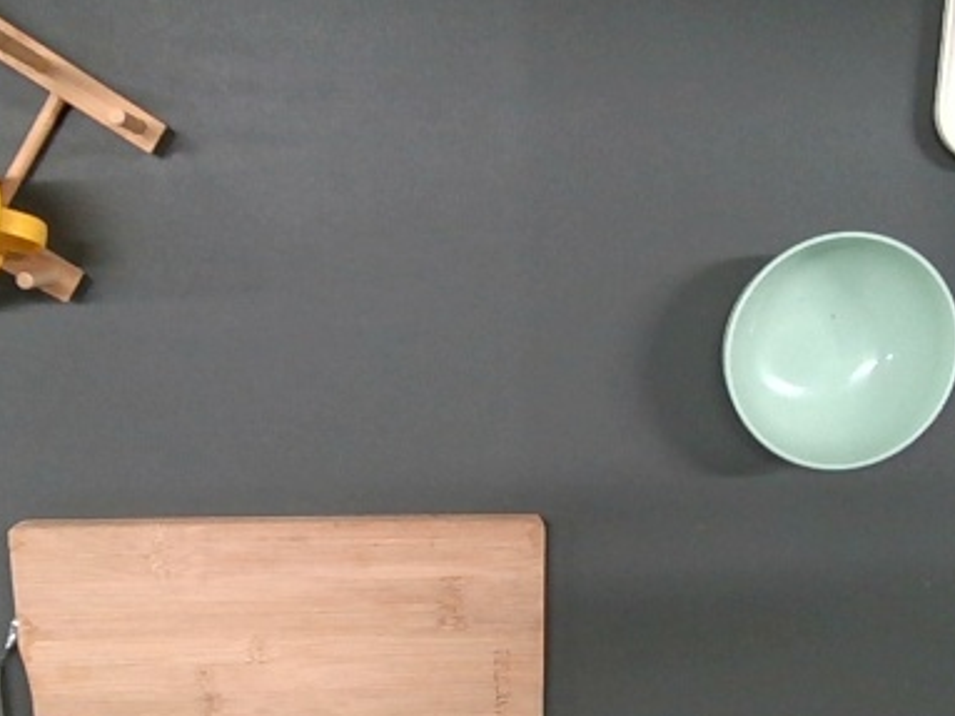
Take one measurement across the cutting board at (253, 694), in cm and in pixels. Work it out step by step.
True size ≈ 32.3 cm
Edge pixels: (32, 697), (541, 691)
Apparent size = sqrt((541 - 32)^2 + (697 - 691)^2) = 509 px
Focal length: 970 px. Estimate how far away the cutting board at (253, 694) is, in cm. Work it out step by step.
Depth = focal length * true size / apparent size = 970 * 32.3 / 509 = 61.6 cm
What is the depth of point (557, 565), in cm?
61.5
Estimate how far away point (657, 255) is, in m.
0.58
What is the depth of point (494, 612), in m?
0.60
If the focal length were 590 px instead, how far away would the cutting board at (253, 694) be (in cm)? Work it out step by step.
Depth = focal length * true size / apparent size = 590 * 32.3 / 509 = 37.4 cm
